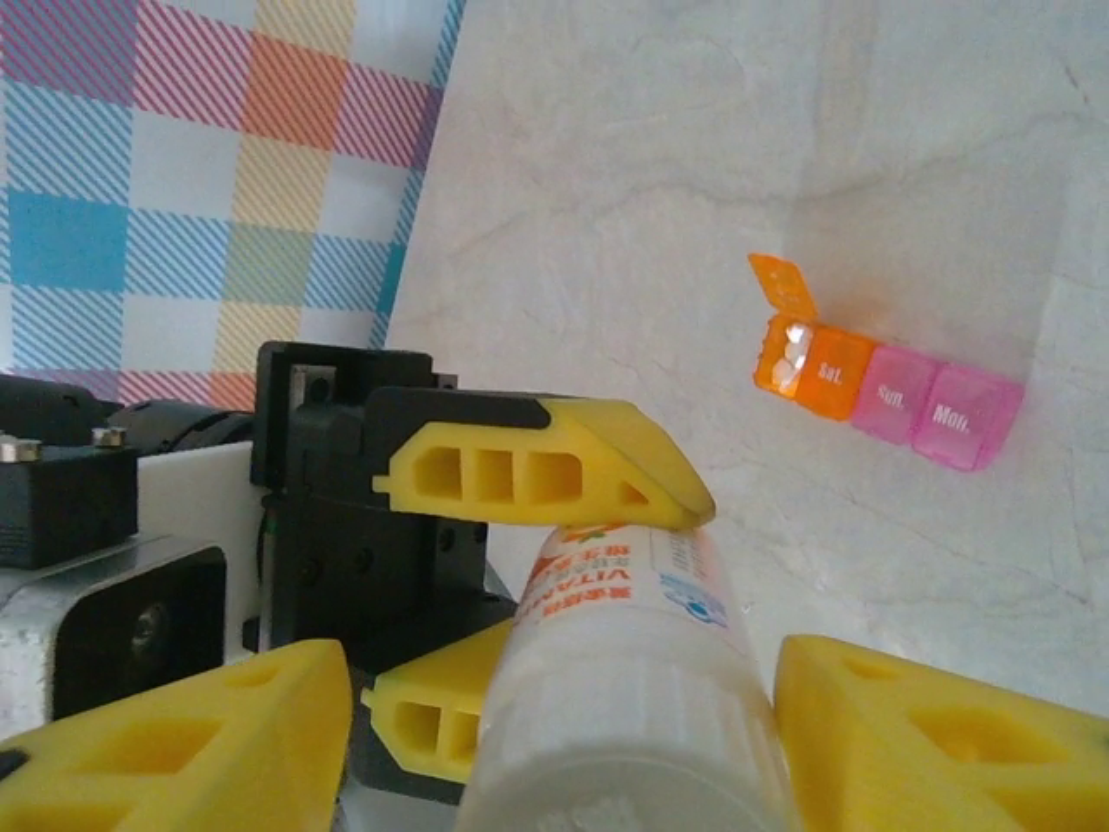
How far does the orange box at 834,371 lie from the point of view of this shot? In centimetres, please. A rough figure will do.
Depth: 31 centimetres.

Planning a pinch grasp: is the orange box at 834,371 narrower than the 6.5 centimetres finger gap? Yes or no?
yes

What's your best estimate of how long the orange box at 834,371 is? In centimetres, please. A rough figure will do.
It's about 4 centimetres long.

